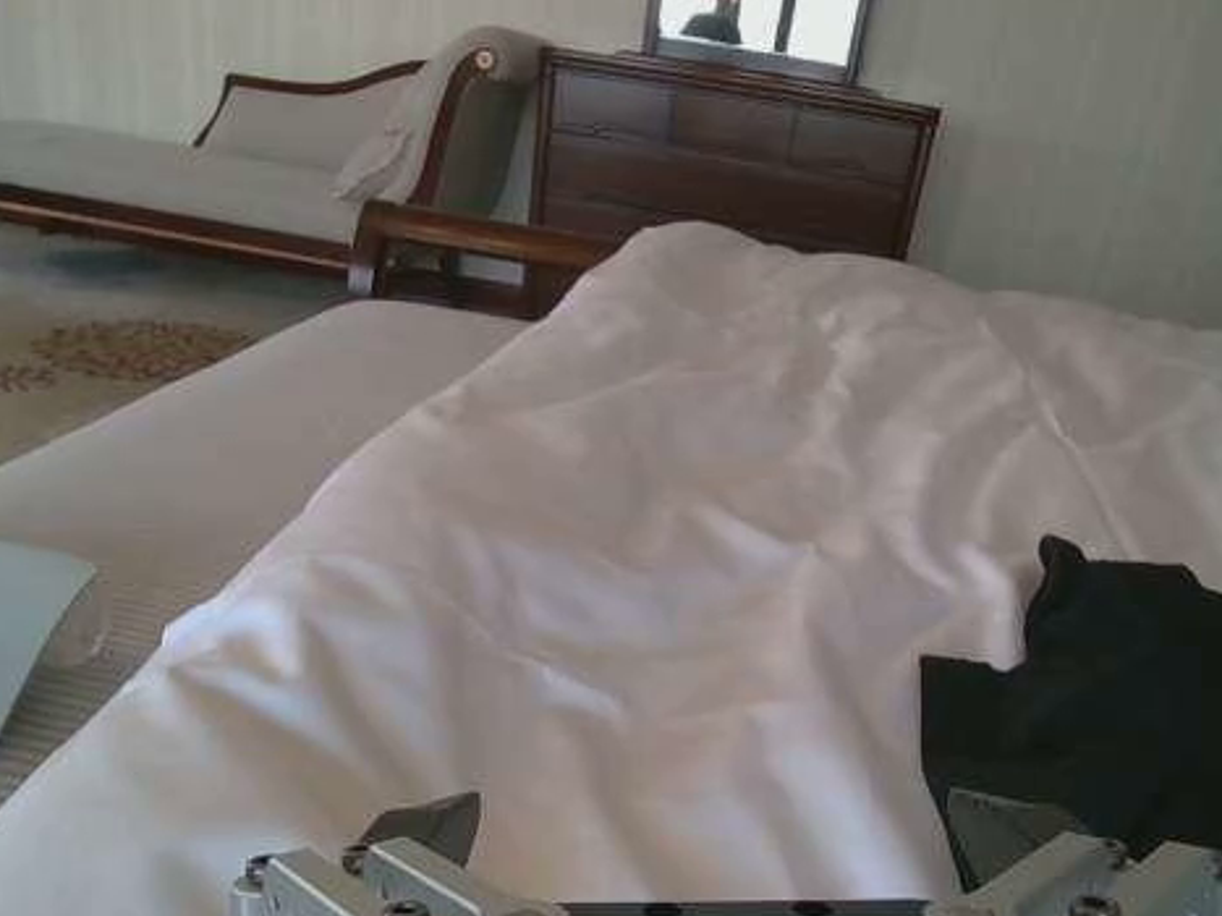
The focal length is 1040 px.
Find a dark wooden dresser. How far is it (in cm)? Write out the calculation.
Position in the image: (799, 163)
Endpoints: (540, 138), (925, 172)
Span in pixels = √((925 − 540)² + (172 − 138)²) = 386 px
Actual span ≈ 112.2 cm
Distance from the camera = focal length × actual span ÷ span in pixels = 1040 × 112.2 ÷ 386 = 302.3 cm
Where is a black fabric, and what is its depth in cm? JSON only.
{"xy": [1170, 707], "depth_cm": 43.7}
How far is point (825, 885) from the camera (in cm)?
35.8
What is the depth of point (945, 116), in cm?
328.0
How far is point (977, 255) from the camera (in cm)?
344.1
